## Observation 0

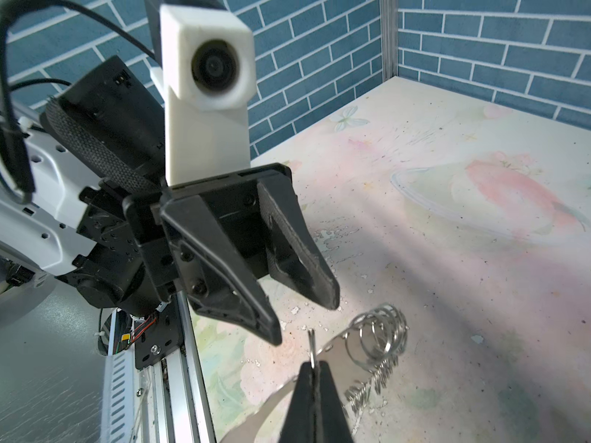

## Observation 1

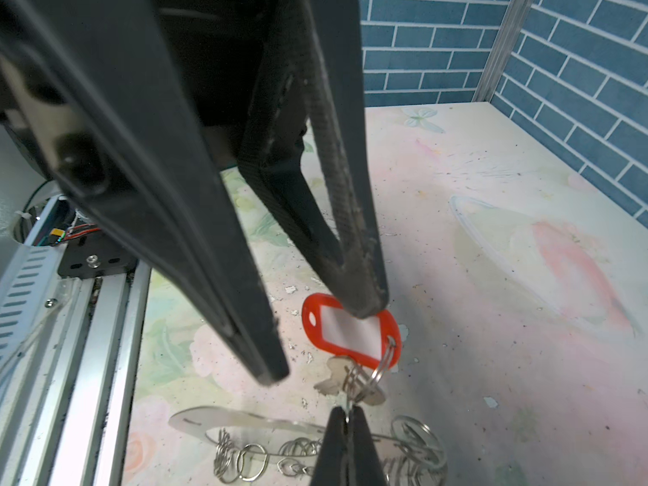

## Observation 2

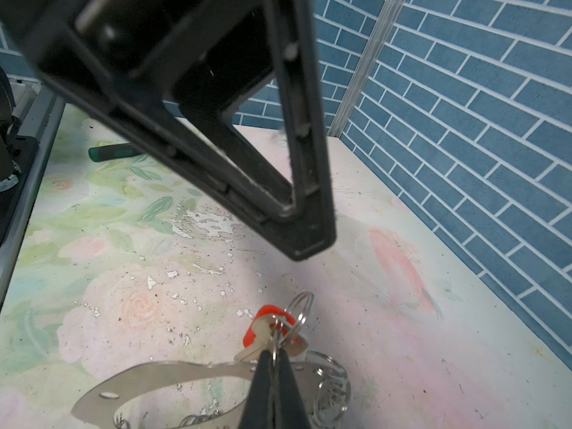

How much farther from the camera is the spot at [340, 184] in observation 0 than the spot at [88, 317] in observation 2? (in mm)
275 millimeters

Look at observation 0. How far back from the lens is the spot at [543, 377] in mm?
226 millimeters

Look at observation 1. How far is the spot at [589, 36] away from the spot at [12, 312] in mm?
910 millimeters

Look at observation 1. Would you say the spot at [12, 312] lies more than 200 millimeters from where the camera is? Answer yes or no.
Yes

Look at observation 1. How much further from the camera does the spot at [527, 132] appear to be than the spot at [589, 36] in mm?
139 millimeters

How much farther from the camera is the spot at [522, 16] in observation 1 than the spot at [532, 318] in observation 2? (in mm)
144 millimeters

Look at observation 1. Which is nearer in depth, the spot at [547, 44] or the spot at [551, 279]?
The spot at [551, 279]

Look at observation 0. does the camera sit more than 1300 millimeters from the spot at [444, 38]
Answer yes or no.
No

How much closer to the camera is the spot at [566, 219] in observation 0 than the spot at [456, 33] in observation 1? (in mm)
321 millimeters

